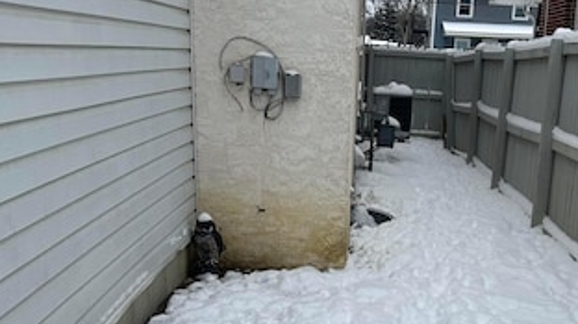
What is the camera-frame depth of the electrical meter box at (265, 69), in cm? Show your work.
Opposite edges: (263, 51), (263, 92)
Real size parallel to the image plane ≈ 30.3 cm
Size in the image = 92 - 51 = 41 px
Focal length ≈ 800 px
Distance = focal length × real size / size in the image = 800 × 30.3 / 41 = 591.2 cm
